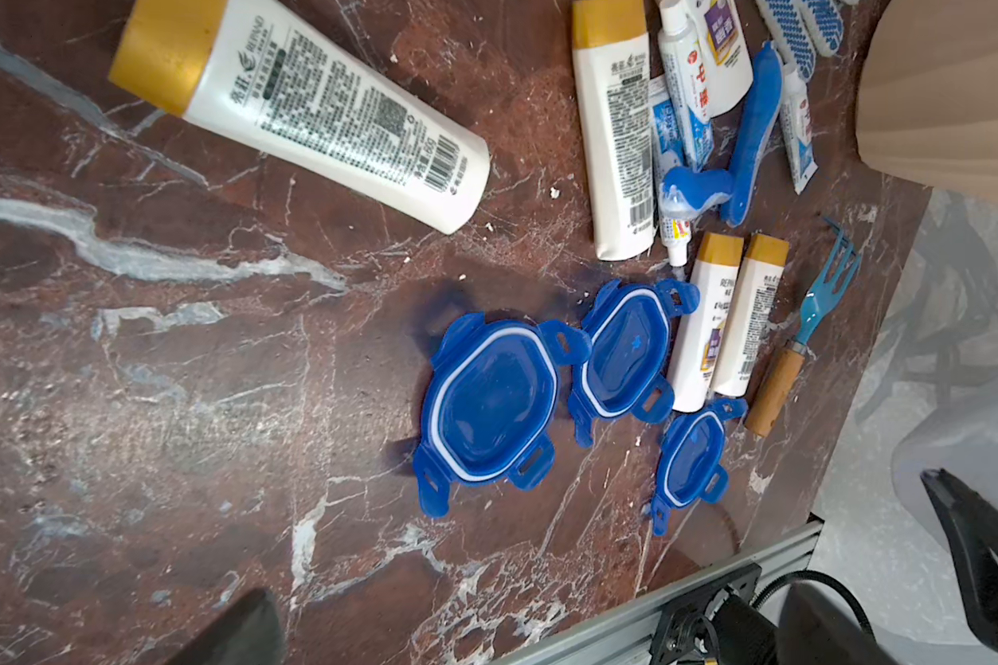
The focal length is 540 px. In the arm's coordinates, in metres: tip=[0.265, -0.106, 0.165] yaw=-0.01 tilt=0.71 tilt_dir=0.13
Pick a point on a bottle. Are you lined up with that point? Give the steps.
Bottle: at (221, 56)
Spot straight below the gripper: (266, 334)
Error right in the image ≈ -0.004 m
Error up in the image ≈ 0.090 m
Image right, in the arm's axes = (cos(yaw), sin(yaw)) = (cos(-0.01), sin(-0.01)) = (1.000, -0.010)
Image up, in the arm's axes = (-sin(yaw), cos(yaw)) = (0.010, 1.000)
Move = error right × image right + error up × image up = -0.004 × (1.000, -0.010) + 0.090 × (0.010, 1.000) = (-0.003, 0.090) m
New position = tip + move = (0.265, -0.106) + (-0.003, 0.090) = (0.262, -0.016) m
Distance to move = √((-0.003)² + 0.090²) = 0.090 m
Lined up (within 0.02 m)? 0.090 ≥ 0.02, so no
